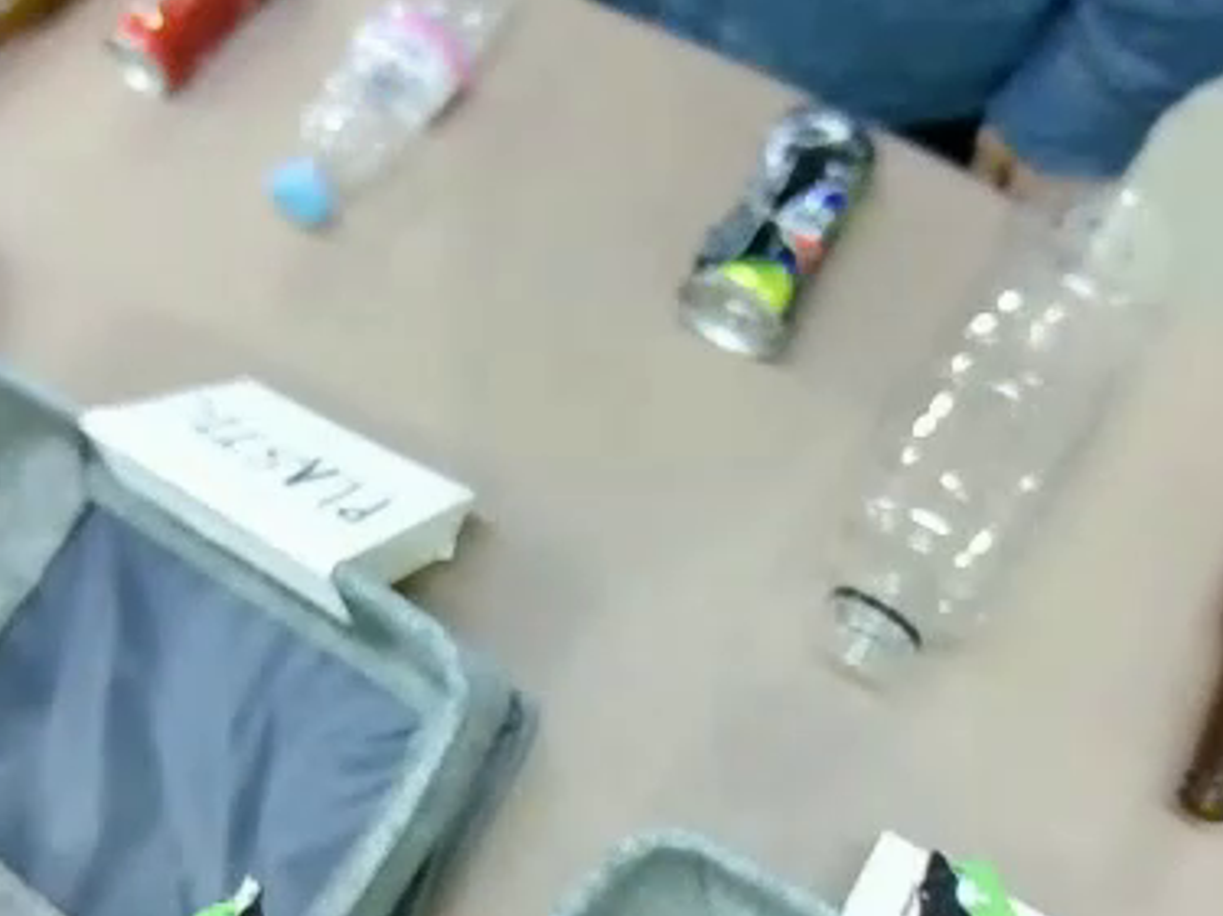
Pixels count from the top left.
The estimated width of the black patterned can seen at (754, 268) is 4.4 centimetres.
